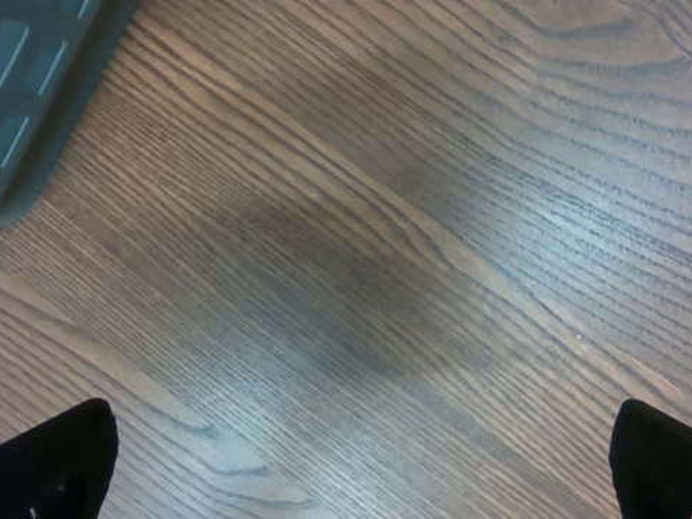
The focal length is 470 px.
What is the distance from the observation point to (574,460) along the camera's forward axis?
0.234 meters

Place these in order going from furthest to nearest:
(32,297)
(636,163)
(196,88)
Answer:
1. (32,297)
2. (196,88)
3. (636,163)

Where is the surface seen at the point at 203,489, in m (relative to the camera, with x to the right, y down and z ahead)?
(-0.082, 0.132, 0.270)

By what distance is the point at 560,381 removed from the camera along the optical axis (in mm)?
230

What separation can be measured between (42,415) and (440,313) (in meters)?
0.243

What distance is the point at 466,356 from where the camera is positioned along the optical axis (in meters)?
0.236

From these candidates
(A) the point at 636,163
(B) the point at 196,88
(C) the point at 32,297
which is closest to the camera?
(A) the point at 636,163

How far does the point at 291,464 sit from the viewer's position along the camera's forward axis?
25.9 cm

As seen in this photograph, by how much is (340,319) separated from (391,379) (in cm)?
4.1

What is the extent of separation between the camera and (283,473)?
0.260m

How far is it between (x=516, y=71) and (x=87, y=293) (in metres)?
0.255

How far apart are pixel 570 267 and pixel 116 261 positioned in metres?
0.239

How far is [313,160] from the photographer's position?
0.777 feet

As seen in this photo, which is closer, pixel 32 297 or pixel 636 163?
pixel 636 163

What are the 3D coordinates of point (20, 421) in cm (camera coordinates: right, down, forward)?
(-19.6, 9.8, 28.5)

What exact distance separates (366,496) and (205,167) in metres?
0.197

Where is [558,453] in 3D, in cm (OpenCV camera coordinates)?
(10.9, 9.9, 23.5)

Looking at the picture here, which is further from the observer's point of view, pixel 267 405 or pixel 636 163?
pixel 267 405

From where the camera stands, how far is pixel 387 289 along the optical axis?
0.783ft

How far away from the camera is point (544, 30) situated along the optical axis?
0.213 metres

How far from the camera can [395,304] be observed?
0.784ft

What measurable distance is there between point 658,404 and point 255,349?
0.206m
